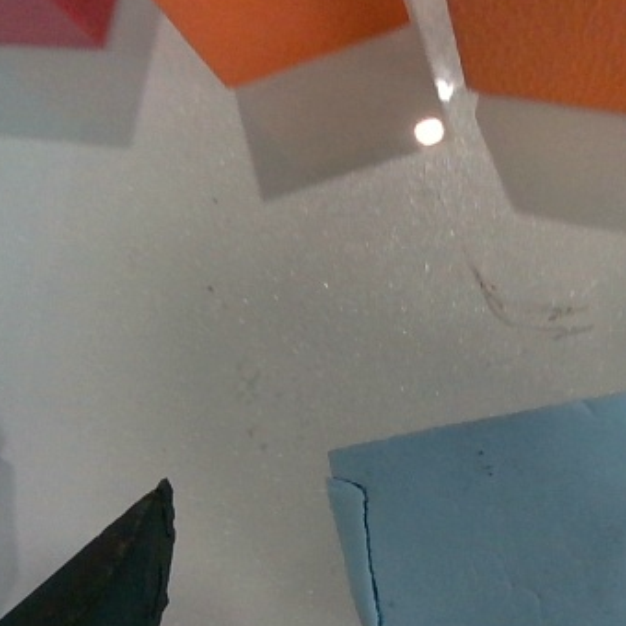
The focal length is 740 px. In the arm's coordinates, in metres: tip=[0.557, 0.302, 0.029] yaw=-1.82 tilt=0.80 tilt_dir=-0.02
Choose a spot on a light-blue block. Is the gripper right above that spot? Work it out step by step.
Light-blue block: at (520, 586)
Spot straight below the gripper: (469, 502)
Offset right in the image ≈ 0.008 m
Offset up in the image ≈ -0.014 m
Image right, in the arm's axes = (cos(yaw), sin(yaw)) = (cos(-1.82), sin(-1.82)) = (-0.247, -0.969)
Image up, in the arm's axes = (-sin(yaw), cos(yaw)) = (0.969, -0.247)
Move = offset right × image right + offset up × image up = 0.008 × (-0.247, -0.969) + (-0.014) × (0.969, -0.247) = (-0.016, -0.004) m
Target = tip + move = (0.557, 0.302) + (-0.016, -0.004) = (0.541, 0.298) m
Distance to move = √((-0.016)² + (-0.004)²) = 0.016 m
Lined up (within 0.02 m)? 0.016 < 0.02, so yes
